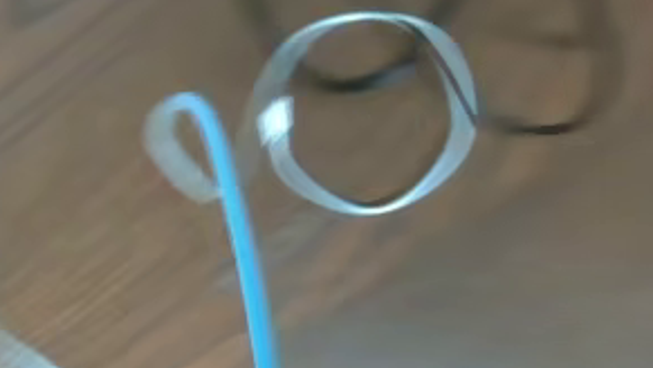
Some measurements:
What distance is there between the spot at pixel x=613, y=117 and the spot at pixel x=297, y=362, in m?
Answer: Roughly 0.206 m
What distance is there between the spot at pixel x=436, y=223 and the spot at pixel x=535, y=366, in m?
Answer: Roughly 0.088 m
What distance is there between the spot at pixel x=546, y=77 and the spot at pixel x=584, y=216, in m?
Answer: Roughly 0.072 m
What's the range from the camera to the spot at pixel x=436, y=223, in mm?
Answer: Roughly 388 mm
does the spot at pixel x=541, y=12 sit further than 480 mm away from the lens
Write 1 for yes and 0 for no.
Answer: 0
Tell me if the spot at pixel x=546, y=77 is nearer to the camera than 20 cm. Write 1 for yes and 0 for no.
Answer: 0
